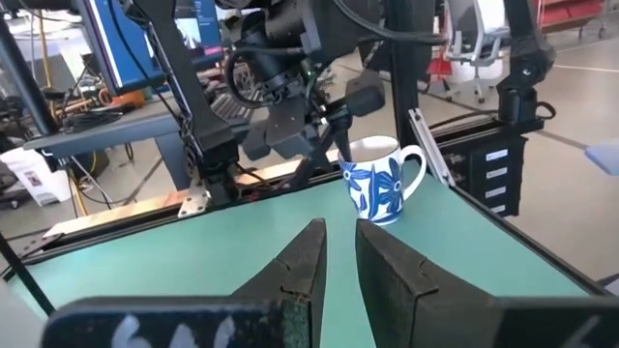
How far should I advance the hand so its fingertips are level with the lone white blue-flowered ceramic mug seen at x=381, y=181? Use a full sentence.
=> Along the tool axis, the lone white blue-flowered ceramic mug seen at x=381, y=181 sits beyond the tool tip by 11 inches.
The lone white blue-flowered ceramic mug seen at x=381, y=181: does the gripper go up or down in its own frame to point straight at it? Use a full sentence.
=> In gripper coordinates, pointing straight at the lone white blue-flowered ceramic mug seen at x=381, y=181 requires the gripper to move down.
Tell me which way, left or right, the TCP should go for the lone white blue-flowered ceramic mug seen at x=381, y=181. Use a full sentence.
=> To grasp the lone white blue-flowered ceramic mug seen at x=381, y=181, the jaws have to slide right.
